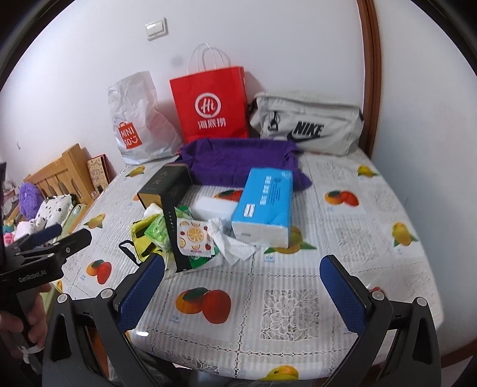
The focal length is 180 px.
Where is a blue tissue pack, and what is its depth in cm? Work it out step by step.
Location: (261, 218)
Endpoints: (238, 204), (290, 209)
Apparent size = √((290 − 238)² + (209 − 204)²) = 52 px
Actual size ≈ 8.6 cm
Distance = focal length × actual size ÷ apparent size = 180 × 8.6 ÷ 52 = 29.8 cm
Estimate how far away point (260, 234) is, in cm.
28.4
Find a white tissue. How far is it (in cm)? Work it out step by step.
Location: (234, 250)
Endpoints: (208, 224), (247, 259)
Apparent size = √((247 − 208)² + (259 − 224)²) = 52 px
Actual size ≈ 8.6 cm
Distance = focal length × actual size ÷ apparent size = 180 × 8.6 ÷ 52 = 29.8 cm
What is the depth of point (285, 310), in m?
0.213
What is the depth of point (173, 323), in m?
0.209
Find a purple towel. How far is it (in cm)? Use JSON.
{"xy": [216, 161], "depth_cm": 53.5}
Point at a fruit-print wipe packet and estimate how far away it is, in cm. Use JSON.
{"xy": [194, 241], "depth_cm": 28.1}
